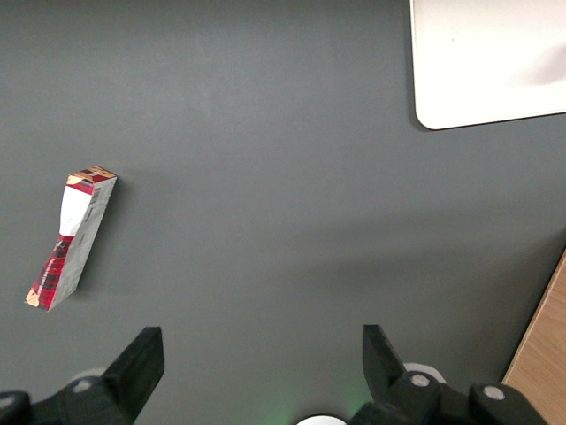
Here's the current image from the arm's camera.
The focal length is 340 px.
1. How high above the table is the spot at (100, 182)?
About 2.1 inches
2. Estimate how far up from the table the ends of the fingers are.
About 17.5 inches
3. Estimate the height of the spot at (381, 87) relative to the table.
About 0.0 inches
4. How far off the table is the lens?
About 23.3 inches
